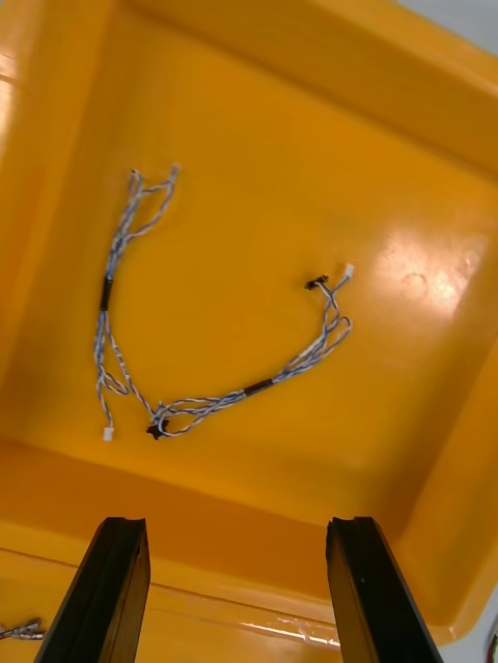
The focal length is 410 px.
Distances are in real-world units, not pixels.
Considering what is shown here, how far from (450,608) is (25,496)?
0.261 m

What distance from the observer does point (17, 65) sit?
0.163 m

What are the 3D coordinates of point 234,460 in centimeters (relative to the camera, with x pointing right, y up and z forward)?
(-0.4, -8.8, 27.9)

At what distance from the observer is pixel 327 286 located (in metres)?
0.259

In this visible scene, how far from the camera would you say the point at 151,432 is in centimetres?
26.1

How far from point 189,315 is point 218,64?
0.471 feet

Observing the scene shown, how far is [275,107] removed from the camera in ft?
0.770

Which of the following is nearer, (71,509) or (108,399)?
(71,509)

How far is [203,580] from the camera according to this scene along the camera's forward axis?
0.731 feet

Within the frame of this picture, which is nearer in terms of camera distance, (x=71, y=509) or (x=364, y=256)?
(x=71, y=509)

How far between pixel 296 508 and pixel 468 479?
0.384ft

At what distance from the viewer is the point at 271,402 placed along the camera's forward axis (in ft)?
0.893

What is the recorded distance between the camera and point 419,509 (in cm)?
30.0

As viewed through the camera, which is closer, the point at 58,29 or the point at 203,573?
the point at 58,29

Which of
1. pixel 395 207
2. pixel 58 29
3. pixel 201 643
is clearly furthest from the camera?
pixel 201 643

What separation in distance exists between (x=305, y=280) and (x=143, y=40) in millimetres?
161

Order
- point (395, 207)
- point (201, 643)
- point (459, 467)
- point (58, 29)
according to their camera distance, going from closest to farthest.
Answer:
1. point (58, 29)
2. point (395, 207)
3. point (459, 467)
4. point (201, 643)

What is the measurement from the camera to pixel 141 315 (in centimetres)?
25.1

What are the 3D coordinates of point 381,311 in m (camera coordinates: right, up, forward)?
(0.092, 0.013, 0.267)

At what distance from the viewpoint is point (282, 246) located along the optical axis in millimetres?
251

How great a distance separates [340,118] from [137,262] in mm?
147

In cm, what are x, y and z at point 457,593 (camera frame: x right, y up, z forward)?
(13.3, -16.1, 24.9)

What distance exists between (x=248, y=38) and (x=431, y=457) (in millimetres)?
292
